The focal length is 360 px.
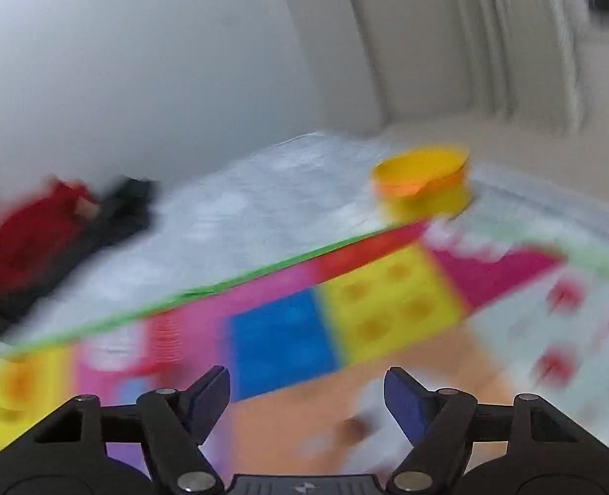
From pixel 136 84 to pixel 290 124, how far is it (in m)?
0.50

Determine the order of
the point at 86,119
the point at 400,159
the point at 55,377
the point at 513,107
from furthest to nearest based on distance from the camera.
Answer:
the point at 513,107 → the point at 86,119 → the point at 400,159 → the point at 55,377

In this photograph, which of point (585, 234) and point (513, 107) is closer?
point (585, 234)

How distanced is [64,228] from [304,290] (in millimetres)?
647

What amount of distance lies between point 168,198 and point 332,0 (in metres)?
0.80

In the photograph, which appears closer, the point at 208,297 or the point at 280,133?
the point at 208,297

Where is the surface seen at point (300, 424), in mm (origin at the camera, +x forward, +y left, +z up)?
(221, 2, -115)

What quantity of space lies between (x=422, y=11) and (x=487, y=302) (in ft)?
4.23

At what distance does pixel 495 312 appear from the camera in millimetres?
242

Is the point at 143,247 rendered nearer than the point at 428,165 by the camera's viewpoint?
No

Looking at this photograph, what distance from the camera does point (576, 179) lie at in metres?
0.60

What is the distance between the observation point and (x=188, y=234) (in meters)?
0.59

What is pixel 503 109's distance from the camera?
1120mm

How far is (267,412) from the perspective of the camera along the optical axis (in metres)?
0.24

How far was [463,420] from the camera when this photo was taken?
0.07 m

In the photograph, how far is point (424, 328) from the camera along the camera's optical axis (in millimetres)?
255

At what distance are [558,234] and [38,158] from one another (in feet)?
4.09

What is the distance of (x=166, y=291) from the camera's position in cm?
44.6

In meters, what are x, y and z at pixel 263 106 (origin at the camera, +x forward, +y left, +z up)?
(1.091, 0.127, 0.443)

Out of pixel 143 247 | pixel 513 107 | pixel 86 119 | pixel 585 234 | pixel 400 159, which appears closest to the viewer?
pixel 585 234

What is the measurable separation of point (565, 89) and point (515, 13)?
0.985 feet

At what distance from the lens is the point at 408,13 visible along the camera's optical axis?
109.8cm

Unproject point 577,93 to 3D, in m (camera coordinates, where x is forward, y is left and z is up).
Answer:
(0.873, -0.872, 0.528)
